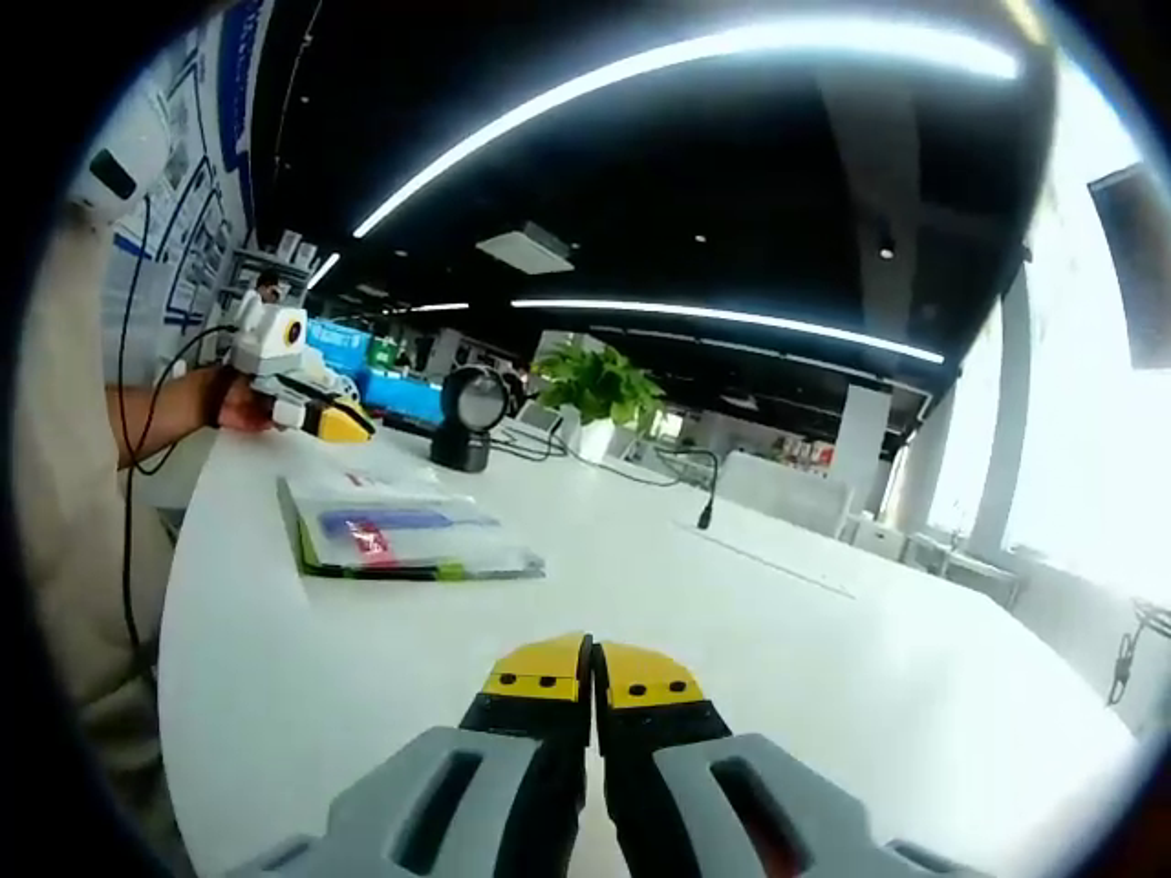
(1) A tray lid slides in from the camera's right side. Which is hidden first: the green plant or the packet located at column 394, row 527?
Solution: the green plant
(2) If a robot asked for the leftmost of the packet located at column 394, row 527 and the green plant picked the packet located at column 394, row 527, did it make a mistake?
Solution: no
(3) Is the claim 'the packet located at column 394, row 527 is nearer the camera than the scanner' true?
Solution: yes
